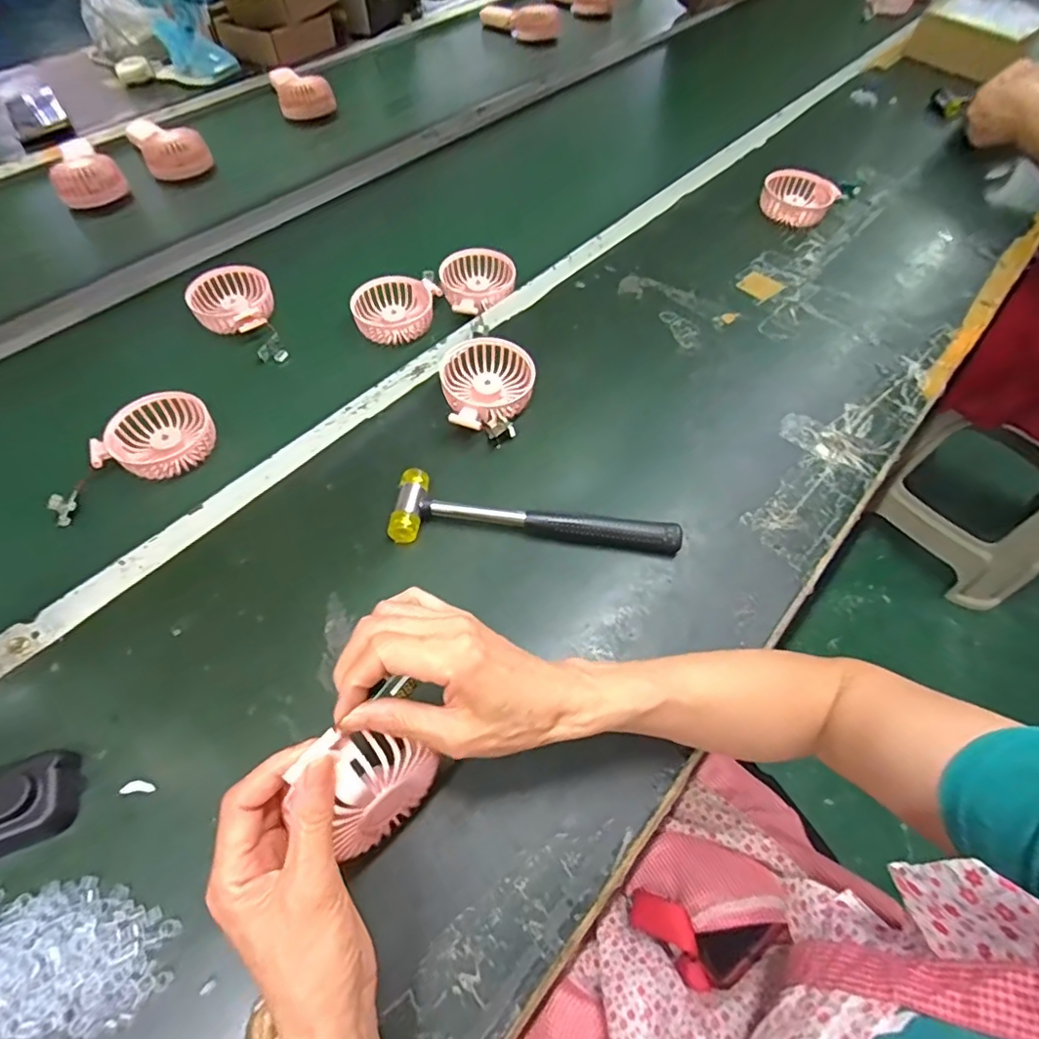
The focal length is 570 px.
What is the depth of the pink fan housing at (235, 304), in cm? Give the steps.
Opposite edges: (184, 298), (274, 298)
True size ~ 10.2 cm
Size in the image = 274 - 184 = 90 px
Distance = focal length * true size / size in the image = 570 * 10.2 / 90 = 64.6 cm
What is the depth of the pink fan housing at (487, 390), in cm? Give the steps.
Opposite edges: (492, 336), (493, 443)
True size ~ 10.3 cm
Size in the image = sqrt((493 - 492)**2 + (443 - 336)**2) = 107 px
Distance = focal length * true size / size in the image = 570 * 10.3 / 107 = 54.9 cm
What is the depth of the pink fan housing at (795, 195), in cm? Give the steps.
Opposite edges: (759, 197), (841, 197)
True size ~ 11.2 cm
Size in the image = 841 - 759 = 82 px
Distance = focal length * true size / size in the image = 570 * 11.2 / 82 = 77.9 cm
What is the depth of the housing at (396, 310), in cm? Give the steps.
Opposite edges: (349, 309), (433, 309)
True size ~ 9.7 cm
Size in the image = 433 - 349 = 84 px
Distance = focal length * true size / size in the image = 570 * 9.7 / 84 = 65.8 cm
